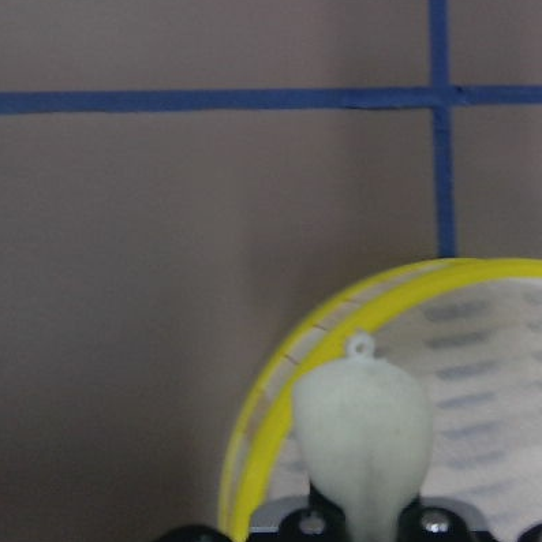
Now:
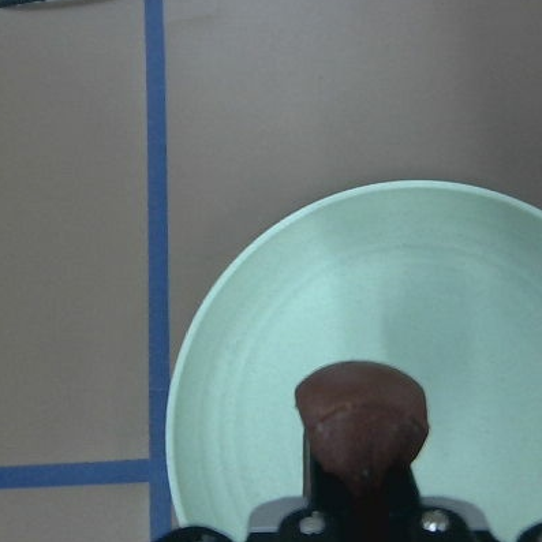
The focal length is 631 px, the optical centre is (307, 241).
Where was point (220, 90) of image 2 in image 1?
out of view
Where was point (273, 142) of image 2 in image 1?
out of view
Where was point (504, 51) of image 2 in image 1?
out of view
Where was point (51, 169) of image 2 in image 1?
out of view
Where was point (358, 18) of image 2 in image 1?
out of view
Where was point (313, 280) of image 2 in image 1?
out of view
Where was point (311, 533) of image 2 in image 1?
on the gripper
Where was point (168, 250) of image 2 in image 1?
out of view
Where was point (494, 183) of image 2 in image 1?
out of view
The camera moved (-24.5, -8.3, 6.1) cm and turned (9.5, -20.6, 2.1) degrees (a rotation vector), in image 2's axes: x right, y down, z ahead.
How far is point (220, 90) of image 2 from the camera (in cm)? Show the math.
Same point in image 1: out of view, so can't triangulate
Depth ≈ 30.9 cm
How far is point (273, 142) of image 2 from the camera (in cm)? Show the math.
Same point in image 1: out of view, so can't triangulate
Depth ≈ 30.0 cm
